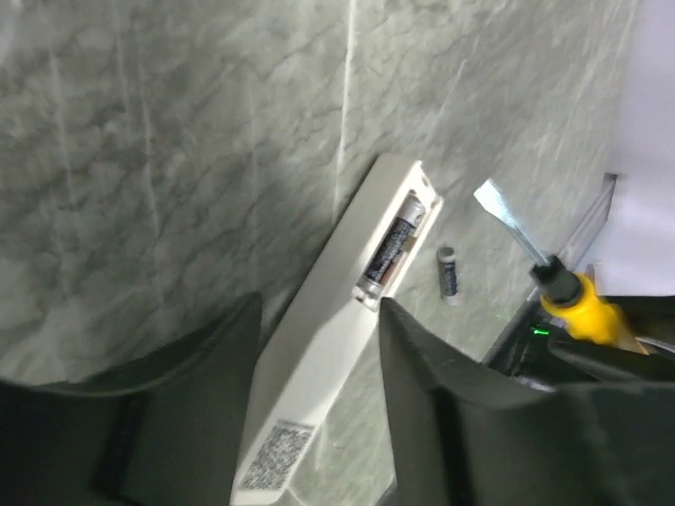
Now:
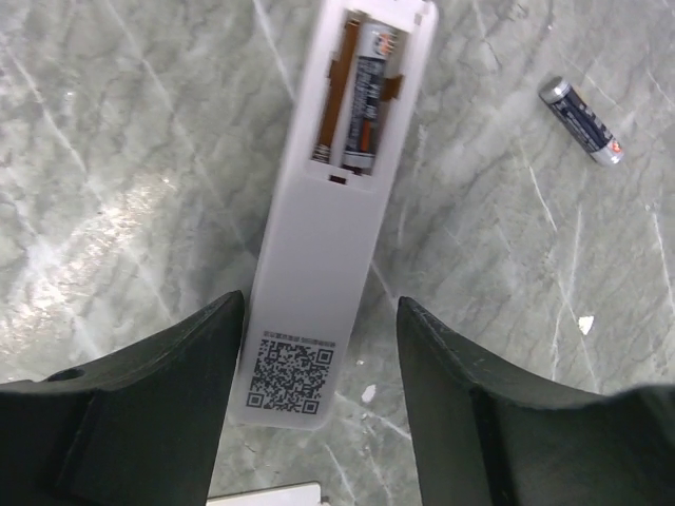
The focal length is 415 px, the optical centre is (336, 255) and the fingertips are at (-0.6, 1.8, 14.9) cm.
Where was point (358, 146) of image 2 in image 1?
[379, 278]
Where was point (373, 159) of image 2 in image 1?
[382, 289]
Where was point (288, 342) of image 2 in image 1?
[288, 428]
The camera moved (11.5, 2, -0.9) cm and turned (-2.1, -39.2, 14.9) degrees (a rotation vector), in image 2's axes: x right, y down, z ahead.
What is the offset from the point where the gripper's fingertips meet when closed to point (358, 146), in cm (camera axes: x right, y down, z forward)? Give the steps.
In image 1: (379, 278)
Lens distortion: small
Without the rotation = (379, 278) rotated by (2.1, 39.2, -14.9) degrees = (753, 203)
Disparity in x = 753 − 358 = 395 px
Pixels from centre = 753 − 336 = 417 px
Depth = (focal length × move right − pixels from centre × move ahead) / disparity = (415 × 11.5 − 417 × (-0.9)) / 395 = (4772.5 − (-375.3)) / 395 = 5147.8 / 395 = 13.0 cm
Right of the camera = (x − centre x) × depth / focal length = (358 − 336) × 13.0 / 415 = 0.7 cm
Down from the camera = (y − centre y) × depth / focal length = (146 − 255) × 13.0 / 415 = -3.4 cm
Offset = (right, down, depth) − fingertips = (0.7, -3.4, 13.0) − (-0.6, 1.8, 14.9) = (1.3, -5.2, -1.9) cm
If I closed now, would that point be between the fingertips? no
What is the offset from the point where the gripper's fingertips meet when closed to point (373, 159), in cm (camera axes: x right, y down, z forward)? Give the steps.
In image 1: (382, 289)
Lens distortion: small
Without the rotation = (382, 289) rotated by (2.1, 39.2, -14.9) degrees = (764, 217)
Disparity in x = 764 − 373 = 391 px
Pixels from centre = 764 − 336 = 428 px
Depth = (focal length × move right − pixels from centre × move ahead) / disparity = (415 × 11.5 − 428 × (-0.9)) / 391 = (4772.5 − (-385.2)) / 391 = 5157.7 / 391 = 13.2 cm
Right of the camera = (x − centre x) × depth / focal length = (373 − 336) × 13.2 / 415 = 1.2 cm
Down from the camera = (y − centre y) × depth / focal length = (159 − 255) × 13.2 / 415 = -3.1 cm
Offset = (right, down, depth) − fingertips = (1.2, -3.1, 13.2) − (-0.6, 1.8, 14.9) = (1.8, -4.9, -1.7) cm
If I closed now, would that point be between the fingertips? no
